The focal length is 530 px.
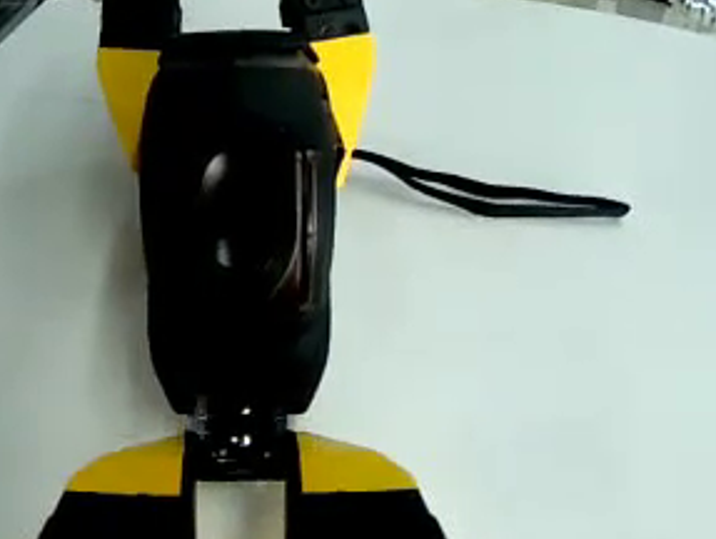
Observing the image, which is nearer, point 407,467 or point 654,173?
point 407,467

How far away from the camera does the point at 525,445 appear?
0.491ft

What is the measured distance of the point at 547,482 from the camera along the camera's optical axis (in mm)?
141

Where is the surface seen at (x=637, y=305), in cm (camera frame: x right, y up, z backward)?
(11.6, -1.8, -19.6)

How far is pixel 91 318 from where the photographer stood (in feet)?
0.52

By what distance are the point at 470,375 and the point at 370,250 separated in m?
0.06

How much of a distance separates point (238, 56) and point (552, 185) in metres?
0.18

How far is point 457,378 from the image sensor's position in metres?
0.16

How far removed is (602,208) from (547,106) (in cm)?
11.2

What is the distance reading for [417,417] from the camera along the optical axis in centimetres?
15.3

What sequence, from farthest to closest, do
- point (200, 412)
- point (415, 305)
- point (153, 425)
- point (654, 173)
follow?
point (654, 173), point (415, 305), point (153, 425), point (200, 412)

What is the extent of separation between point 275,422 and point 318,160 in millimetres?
61

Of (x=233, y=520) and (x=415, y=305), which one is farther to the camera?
(x=415, y=305)

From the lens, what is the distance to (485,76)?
331 millimetres

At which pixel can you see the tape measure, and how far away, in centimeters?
(240, 213), 10.6 centimeters

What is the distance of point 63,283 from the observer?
0.545 feet

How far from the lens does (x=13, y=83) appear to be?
0.27 m

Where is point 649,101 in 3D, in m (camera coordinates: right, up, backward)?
(0.232, 0.116, -0.349)
